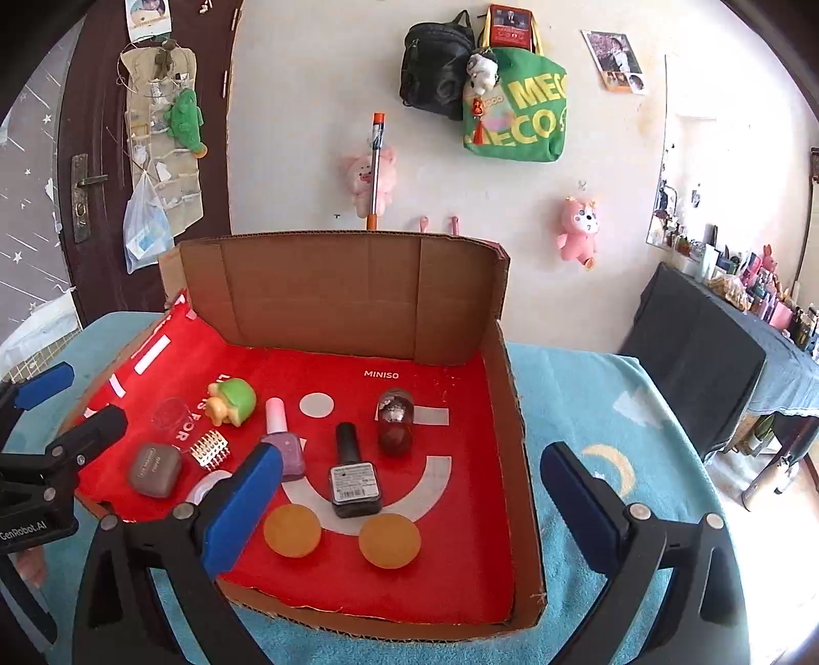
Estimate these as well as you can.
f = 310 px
Operator: If the camera pans left, does the green-and-yellow toy leave the frame later or earlier than whatever is at the centre right now?
[A] later [B] earlier
Robot: A
Operator: If you packed items into a bag while scanning the picture left to right, would the dark red bottle at (395, 427) go in after the green-and-yellow toy?
[A] no [B] yes
Robot: B
